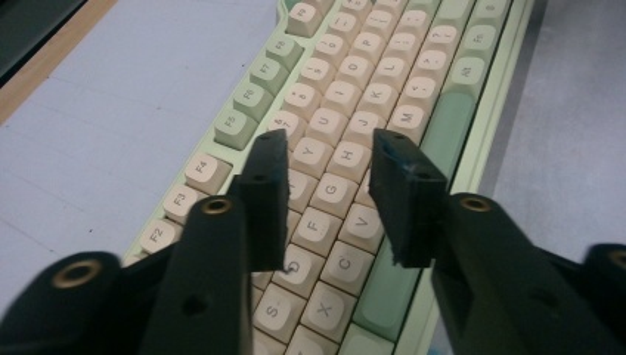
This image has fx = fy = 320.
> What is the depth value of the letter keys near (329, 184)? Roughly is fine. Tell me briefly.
That's 147 mm.
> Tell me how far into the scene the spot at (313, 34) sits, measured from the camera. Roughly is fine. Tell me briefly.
198 mm from the camera.
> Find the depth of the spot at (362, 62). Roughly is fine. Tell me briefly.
Depth: 175 mm.
